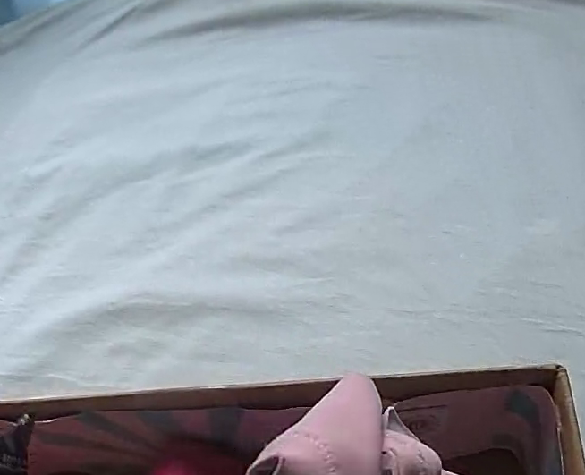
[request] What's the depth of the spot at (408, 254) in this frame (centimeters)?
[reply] Maybe 34.2 centimeters.
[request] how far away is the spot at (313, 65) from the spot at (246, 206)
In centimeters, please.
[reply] They're about 16.2 centimeters apart.
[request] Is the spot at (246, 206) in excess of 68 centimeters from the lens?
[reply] no
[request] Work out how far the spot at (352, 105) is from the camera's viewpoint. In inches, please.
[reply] The spot at (352, 105) sits about 17.1 inches away.
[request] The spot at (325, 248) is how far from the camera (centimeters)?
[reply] 35.8 centimeters from the camera.
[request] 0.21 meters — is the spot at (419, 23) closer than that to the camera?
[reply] no
